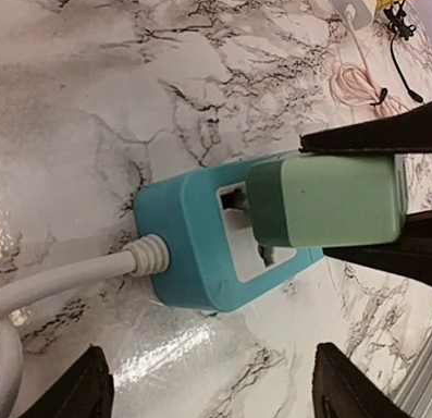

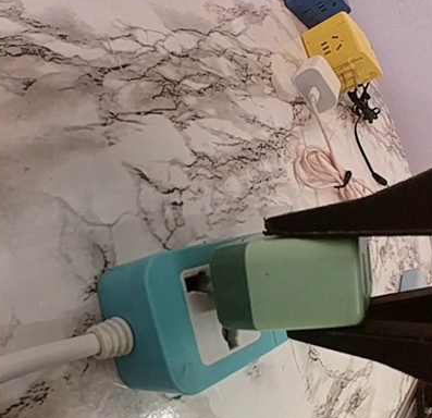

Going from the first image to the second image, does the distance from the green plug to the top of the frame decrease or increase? Increase.
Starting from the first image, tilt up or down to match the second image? Up.
